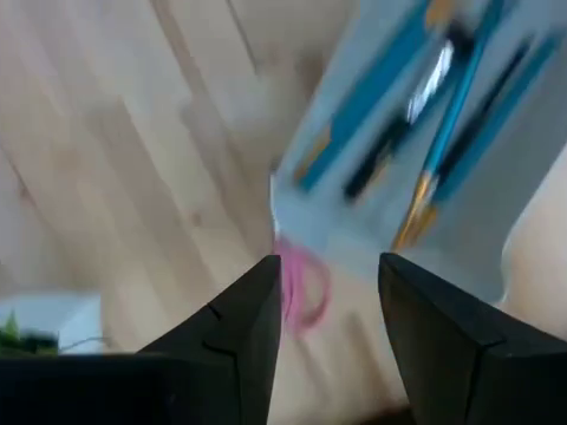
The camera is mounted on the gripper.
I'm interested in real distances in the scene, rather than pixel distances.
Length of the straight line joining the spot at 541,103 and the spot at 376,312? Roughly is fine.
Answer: 180 mm
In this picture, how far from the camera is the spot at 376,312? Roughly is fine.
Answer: 289 mm
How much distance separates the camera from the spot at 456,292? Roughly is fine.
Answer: 81 mm
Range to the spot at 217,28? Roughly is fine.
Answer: 244 mm
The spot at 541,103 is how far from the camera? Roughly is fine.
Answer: 233 mm
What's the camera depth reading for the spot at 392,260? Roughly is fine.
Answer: 104 mm
